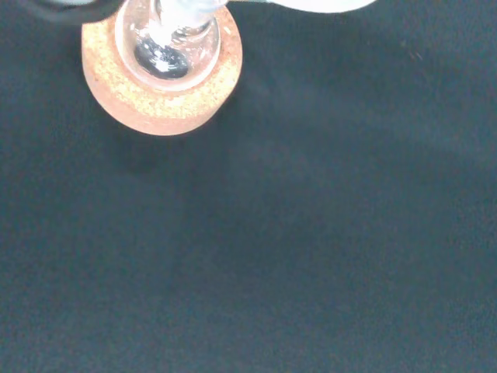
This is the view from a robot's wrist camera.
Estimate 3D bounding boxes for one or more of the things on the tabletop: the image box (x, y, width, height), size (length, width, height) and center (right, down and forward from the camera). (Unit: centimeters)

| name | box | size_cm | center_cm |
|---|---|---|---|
| round cork stand | [82, 7, 160, 128] | [7.9, 5.5, 3.0] | [-4.2, -5.6, 24.6] |

